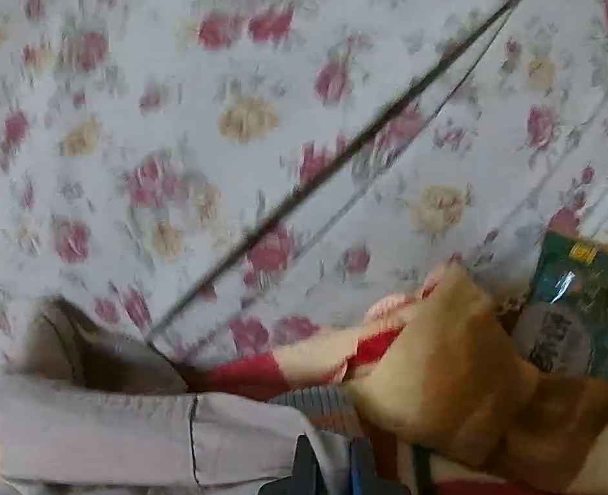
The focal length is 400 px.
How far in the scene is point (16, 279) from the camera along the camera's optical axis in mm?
221

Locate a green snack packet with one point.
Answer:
(601,315)

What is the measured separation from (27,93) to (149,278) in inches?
6.42

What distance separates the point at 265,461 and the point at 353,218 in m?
0.11

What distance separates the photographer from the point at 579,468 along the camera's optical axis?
9.5 cm

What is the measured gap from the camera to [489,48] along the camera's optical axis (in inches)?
5.94

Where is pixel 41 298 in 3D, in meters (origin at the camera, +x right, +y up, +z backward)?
(-0.169, -0.022, -0.218)

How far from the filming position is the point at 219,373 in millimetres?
214

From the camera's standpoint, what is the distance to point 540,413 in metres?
0.11

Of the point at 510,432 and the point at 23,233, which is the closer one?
the point at 510,432

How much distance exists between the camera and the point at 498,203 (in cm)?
17.1

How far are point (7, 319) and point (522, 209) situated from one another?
1.063 feet

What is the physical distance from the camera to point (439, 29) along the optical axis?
0.15 m

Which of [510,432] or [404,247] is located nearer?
[510,432]

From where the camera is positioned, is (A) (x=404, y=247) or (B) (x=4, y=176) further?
(B) (x=4, y=176)

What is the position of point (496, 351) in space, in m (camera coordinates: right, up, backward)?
(0.070, -0.035, -0.129)

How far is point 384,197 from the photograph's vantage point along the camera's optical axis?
177 millimetres

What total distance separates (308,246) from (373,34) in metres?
0.10
